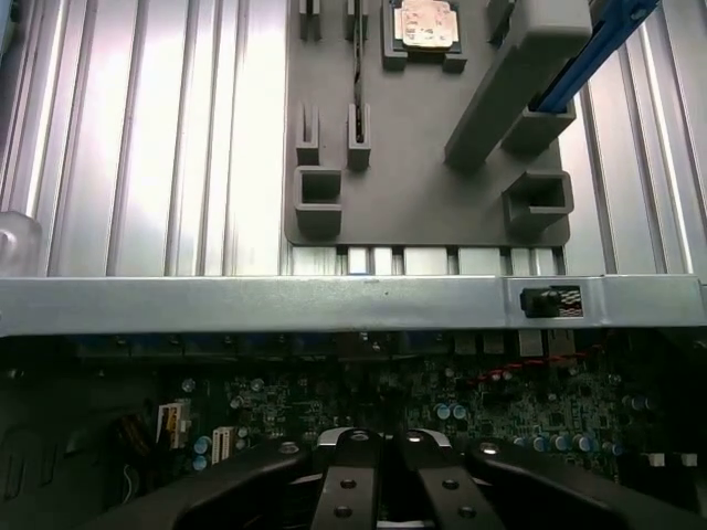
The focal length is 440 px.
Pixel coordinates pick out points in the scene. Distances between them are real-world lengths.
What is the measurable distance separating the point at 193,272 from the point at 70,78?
188 millimetres

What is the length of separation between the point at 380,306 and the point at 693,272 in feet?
1.024

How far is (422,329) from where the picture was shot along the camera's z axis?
0.131 meters

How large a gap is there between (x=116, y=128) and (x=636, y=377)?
0.407 meters

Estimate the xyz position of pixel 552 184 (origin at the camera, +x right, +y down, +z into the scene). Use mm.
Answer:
(136, -58, 294)

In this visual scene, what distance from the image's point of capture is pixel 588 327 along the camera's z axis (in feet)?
0.443

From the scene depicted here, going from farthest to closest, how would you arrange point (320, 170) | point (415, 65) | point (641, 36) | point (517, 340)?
point (641, 36) > point (415, 65) > point (320, 170) > point (517, 340)

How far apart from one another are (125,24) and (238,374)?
0.979 feet

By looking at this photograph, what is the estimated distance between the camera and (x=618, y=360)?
0.931ft

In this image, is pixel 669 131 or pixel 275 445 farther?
pixel 669 131

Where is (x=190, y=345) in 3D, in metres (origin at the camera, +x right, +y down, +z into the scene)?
(-0.061, 0.028, 0.163)

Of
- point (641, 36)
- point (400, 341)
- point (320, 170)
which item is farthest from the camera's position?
point (641, 36)

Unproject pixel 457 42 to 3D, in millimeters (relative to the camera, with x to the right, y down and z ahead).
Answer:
(83, -180, 341)

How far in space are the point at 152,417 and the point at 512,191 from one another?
274 millimetres

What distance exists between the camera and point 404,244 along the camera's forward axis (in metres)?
0.313

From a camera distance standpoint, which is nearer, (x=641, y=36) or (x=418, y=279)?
(x=418, y=279)

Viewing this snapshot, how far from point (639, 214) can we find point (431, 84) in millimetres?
190

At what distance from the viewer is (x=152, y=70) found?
340 millimetres

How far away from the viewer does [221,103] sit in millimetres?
337

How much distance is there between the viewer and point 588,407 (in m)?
0.275

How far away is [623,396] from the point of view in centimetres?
27.9

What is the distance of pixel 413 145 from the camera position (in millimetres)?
331

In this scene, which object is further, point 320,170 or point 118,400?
point 320,170
